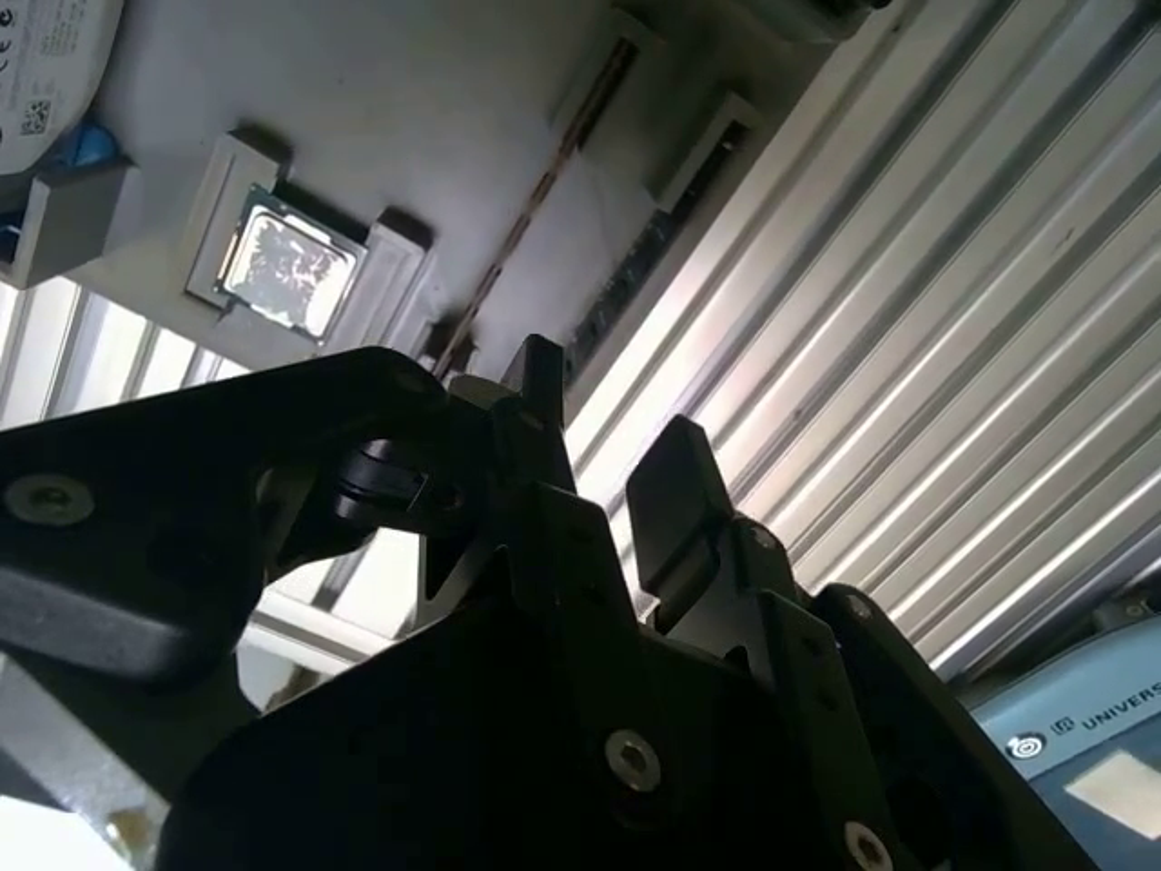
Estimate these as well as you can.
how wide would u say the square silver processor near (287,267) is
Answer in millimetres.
That'd be about 35 millimetres.
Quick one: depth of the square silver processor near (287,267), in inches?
Maybe 9 inches.
